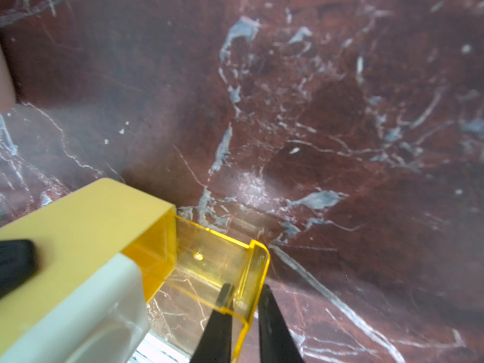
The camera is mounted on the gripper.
Is the yellow sharpener left or right of the gripper, and by how much? I need it in centimeters.
=> For the yellow sharpener: 4.1 centimetres to the left.
Seen from my wrist camera, is the yellow sharpener above or below my line, and how far? I need it in centimeters.
=> Around 2.5 centimetres up, I think.
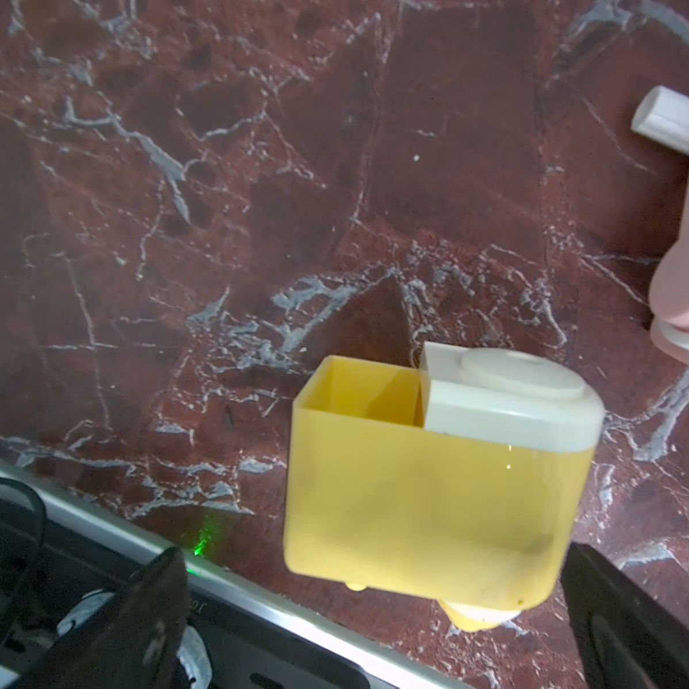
Is the yellow pencil sharpener left or right of the gripper, and by how much? I need it in centimeters.
=> For the yellow pencil sharpener: 1.6 centimetres to the right.
Seen from my wrist camera, is the yellow pencil sharpener above or below my line, and how far? I need it in centimeters.
=> Around 1.9 centimetres up, I think.
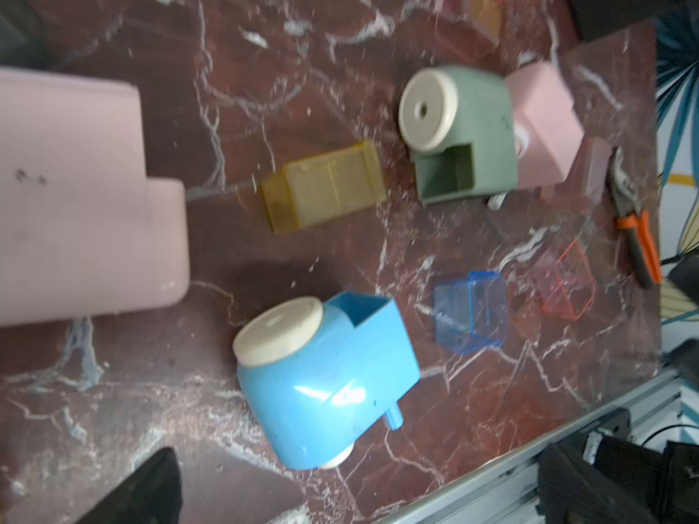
Is the blue pencil sharpener @ <327, 364> left or right of the gripper, and by how much? I need it in centimeters.
=> For the blue pencil sharpener @ <327, 364>: 1.6 centimetres to the left.
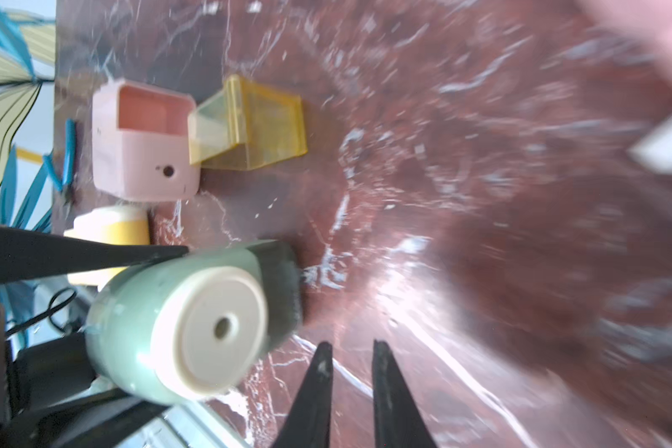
Is the yellow box-shaped sharpener @ <246, 127> left or right of the gripper, and by how much? I need it in centimeters.
=> For the yellow box-shaped sharpener @ <246, 127>: 5.3 centimetres to the left.
